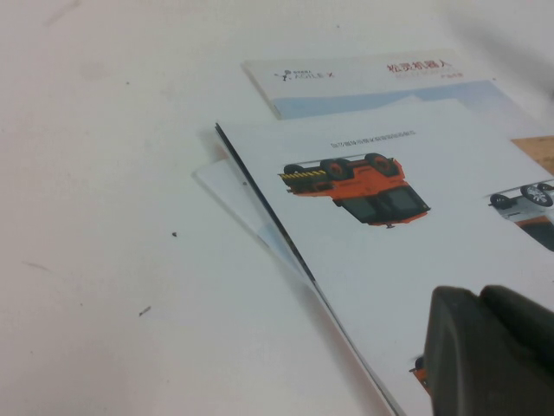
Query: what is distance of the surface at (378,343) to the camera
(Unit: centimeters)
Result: 24.9 centimeters.
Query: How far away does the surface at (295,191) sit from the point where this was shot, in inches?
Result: 12.4 inches.
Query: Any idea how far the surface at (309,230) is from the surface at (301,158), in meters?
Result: 0.063 meters.
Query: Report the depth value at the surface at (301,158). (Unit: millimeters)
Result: 339 millimeters.
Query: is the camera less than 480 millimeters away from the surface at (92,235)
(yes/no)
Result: Yes.
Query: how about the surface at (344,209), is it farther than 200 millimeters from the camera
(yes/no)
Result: Yes.
